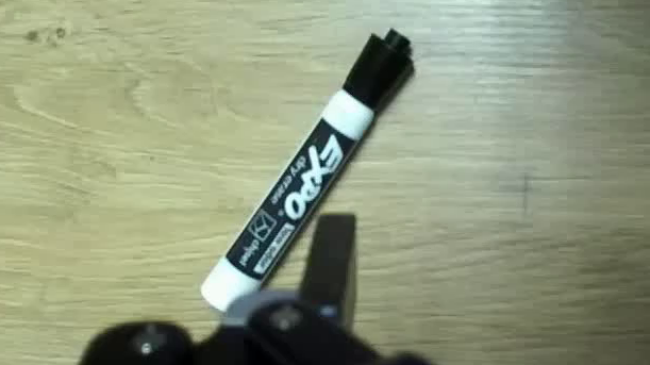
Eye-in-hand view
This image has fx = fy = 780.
> What is the distance between the camera and the point at (268, 286)? Answer in cm. Reply in plain English.
30.0 centimeters from the camera.
> I'd like the distance from the camera to the point at (546, 113). Answer in cm. Reply in plain English.
It's about 27.6 centimeters away.
> How far from the camera would you say the point at (568, 72) is? Answer in cm. Reply in plain English.
Looks like 27.3 centimeters.
> What depth does the camera see the point at (35, 148) at? Answer in cm. Reply in plain English.
Approximately 32.4 centimeters.
> Measure the straight-line distance from the point at (266, 249) to the point at (546, 113). Answer in cm. Reply in plain English.
My estimate is 11.3 centimeters.
> What distance separates the point at (509, 150) from the point at (600, 99)? Answer in cm. Reply in plain English.
Looks like 3.7 centimeters.
> Checking: how far is the point at (568, 72) from the point at (35, 148)? Answer in cm. Reply in plain English.
About 21.0 centimeters.
> Please report the distance between the lens and the point at (600, 99). Answer in cm. Reply in plain English.
Roughly 27.2 centimeters from the viewpoint.
